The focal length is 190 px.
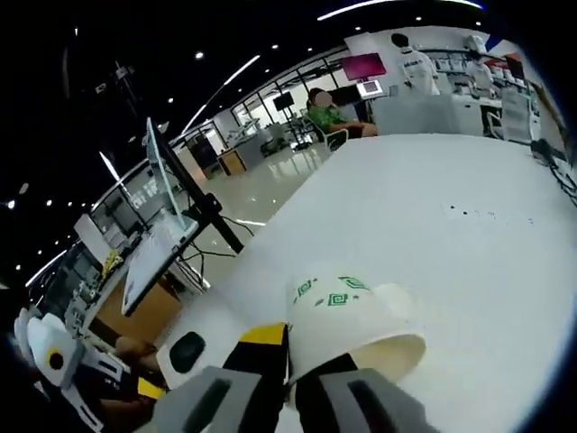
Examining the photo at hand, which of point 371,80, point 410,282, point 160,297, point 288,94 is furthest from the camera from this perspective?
point 288,94

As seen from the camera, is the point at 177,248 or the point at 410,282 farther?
the point at 177,248

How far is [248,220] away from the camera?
2.489m

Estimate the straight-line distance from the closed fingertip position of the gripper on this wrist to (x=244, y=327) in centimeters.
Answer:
23.7

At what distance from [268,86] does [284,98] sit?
6.887 feet

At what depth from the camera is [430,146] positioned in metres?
0.519

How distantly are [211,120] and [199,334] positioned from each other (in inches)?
256.63

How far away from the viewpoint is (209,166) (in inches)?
209.88

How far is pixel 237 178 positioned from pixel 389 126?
4370mm

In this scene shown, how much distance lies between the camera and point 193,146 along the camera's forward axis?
4.894m

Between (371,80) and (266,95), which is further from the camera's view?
(266,95)

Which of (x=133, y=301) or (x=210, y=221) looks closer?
(x=133, y=301)

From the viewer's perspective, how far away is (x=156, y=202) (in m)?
4.395

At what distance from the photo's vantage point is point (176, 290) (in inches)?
73.45

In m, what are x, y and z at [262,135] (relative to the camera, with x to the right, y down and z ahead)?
(-0.768, -2.683, 4.796)

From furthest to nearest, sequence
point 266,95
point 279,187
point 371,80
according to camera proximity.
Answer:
point 266,95 > point 279,187 > point 371,80

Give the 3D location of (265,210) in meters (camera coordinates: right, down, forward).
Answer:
(-0.330, -0.278, 2.509)

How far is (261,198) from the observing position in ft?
9.569

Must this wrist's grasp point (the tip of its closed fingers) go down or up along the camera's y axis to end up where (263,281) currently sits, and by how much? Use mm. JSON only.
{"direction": "down", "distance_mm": 50}

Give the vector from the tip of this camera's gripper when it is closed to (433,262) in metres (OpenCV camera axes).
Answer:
(0.223, -0.005, 0.116)

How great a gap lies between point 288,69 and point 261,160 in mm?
2972

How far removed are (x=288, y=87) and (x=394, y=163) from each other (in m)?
5.571

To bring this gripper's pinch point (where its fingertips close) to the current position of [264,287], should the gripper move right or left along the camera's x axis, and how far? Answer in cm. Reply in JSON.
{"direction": "left", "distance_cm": 6.3}

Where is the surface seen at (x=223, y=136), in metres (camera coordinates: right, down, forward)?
(-2.172, -3.072, 5.320)

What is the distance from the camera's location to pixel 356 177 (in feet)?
1.829

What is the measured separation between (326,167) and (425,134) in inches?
20.30

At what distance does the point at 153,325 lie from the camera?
1323 millimetres
